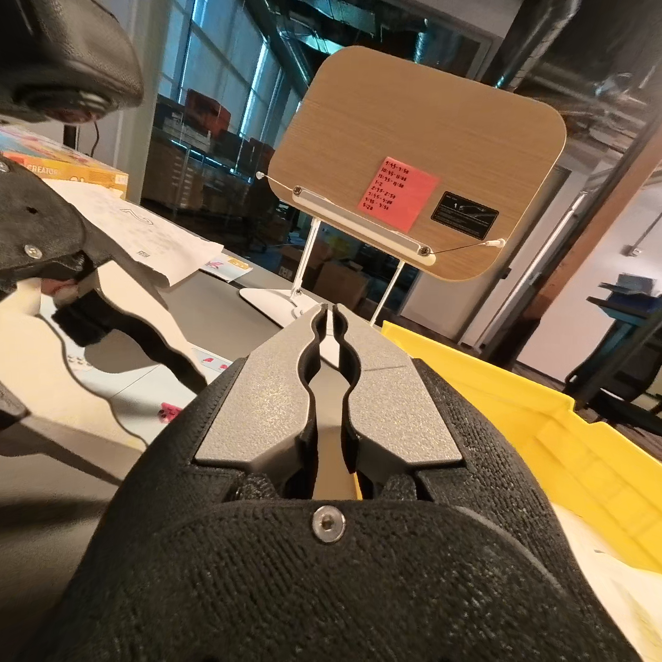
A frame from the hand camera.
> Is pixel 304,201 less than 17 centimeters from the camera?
No.
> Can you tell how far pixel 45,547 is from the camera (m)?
Measured from the camera, pixel 45,547 is 0.110 meters away.
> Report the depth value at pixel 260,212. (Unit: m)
The z-distance from the camera to pixel 260,212 is 3.719 meters.
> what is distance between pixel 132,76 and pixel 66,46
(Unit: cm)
The straight-line distance between pixel 132,76 and pixel 66,46 is 2.3 centimeters.
